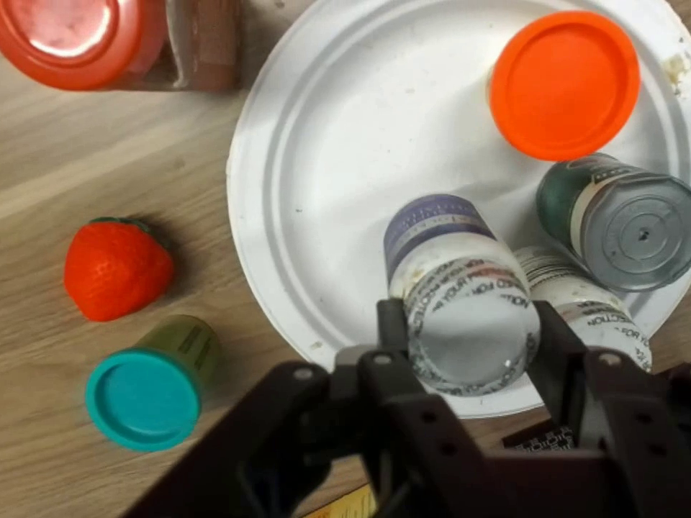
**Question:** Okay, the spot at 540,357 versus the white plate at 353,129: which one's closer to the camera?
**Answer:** The spot at 540,357

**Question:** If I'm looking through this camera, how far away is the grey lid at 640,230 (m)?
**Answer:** 0.188 m

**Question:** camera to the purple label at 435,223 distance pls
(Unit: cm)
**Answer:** 17.9 cm

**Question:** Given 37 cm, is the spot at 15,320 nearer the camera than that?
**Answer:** Yep

